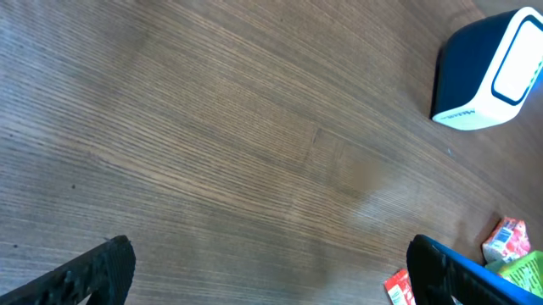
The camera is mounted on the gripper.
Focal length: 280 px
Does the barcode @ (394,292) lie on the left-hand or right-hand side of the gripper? right
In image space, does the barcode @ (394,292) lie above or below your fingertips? below
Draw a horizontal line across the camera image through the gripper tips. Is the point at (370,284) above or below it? below
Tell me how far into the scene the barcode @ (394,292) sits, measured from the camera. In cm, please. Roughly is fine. 32
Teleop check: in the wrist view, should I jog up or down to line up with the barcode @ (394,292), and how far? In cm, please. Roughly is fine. 22 down
